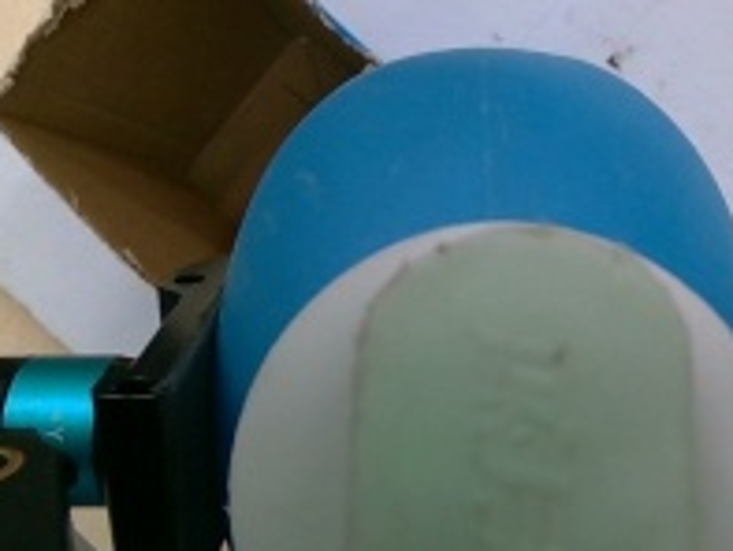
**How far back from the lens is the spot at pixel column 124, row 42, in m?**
Its depth is about 0.305 m.

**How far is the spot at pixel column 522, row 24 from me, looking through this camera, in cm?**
Close to 39.5 cm.

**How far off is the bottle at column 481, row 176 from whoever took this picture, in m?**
Approximately 0.082 m.

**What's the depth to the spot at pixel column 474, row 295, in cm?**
I'd say 6.3 cm.

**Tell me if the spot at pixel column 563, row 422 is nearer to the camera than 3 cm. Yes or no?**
No.

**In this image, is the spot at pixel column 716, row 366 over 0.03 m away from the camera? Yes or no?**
Yes.

